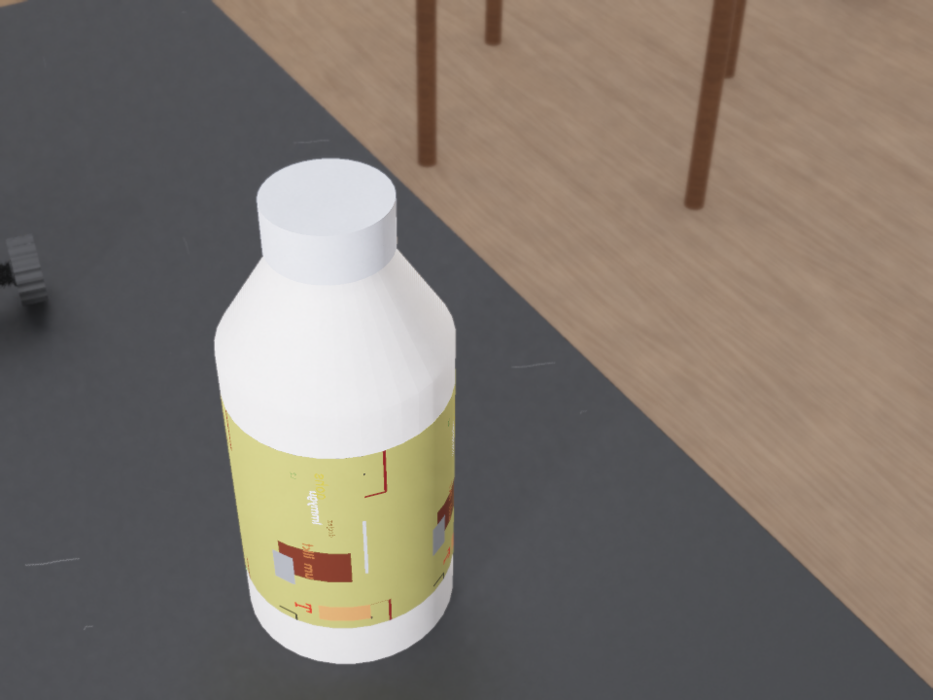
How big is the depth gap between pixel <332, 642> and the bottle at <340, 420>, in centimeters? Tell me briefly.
I'd say 5.1 centimeters.

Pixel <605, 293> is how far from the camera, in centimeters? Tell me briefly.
About 163.0 centimeters from the camera.

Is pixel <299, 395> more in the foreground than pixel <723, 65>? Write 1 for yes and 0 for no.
1

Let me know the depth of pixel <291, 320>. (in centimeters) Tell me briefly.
28.5 centimeters, roughly.

